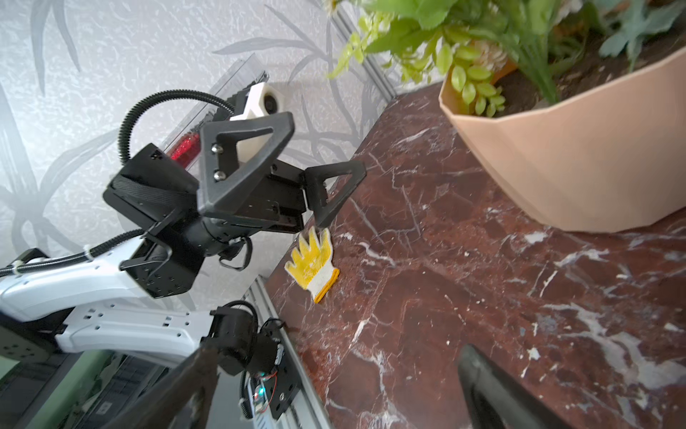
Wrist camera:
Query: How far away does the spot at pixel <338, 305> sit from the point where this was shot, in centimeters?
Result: About 45.2 centimeters.
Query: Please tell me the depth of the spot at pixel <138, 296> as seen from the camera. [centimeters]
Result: About 28.8 centimeters.
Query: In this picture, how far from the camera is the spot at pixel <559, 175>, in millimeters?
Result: About 202 millimeters.
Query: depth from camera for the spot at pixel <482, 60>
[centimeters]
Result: About 23.6 centimeters.
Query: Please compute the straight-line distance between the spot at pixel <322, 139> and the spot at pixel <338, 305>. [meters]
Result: About 0.511 meters.
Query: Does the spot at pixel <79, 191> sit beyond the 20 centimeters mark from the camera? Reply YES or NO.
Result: YES.
